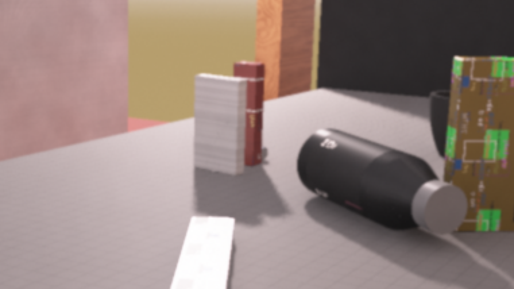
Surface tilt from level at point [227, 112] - 90°
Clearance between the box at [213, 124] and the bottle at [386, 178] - 7.7 centimeters
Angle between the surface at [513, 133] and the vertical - 0°
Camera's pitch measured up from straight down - 80°
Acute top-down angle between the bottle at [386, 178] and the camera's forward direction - 25°
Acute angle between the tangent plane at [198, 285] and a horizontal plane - 0°
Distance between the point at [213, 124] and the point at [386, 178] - 20.7 centimeters
